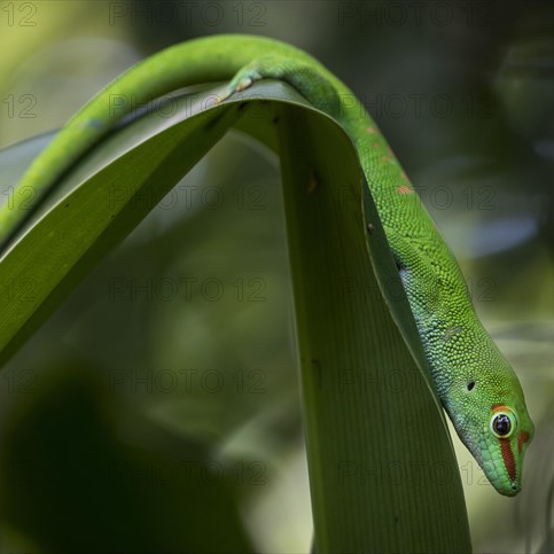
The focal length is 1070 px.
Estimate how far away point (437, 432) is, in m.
0.212
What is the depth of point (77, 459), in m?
0.332
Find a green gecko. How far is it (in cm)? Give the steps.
Location: (393, 196)
Edge pixels: (95, 95), (531, 421)
Size in pixels = √((531 - 95)² + (421 - 95)²) = 544 px
Real size ≈ 15.0 cm
Distance = focal length · real size / size in pixels = 1070 · 15.0 / 544 = 29.5 cm
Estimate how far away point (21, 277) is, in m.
0.214
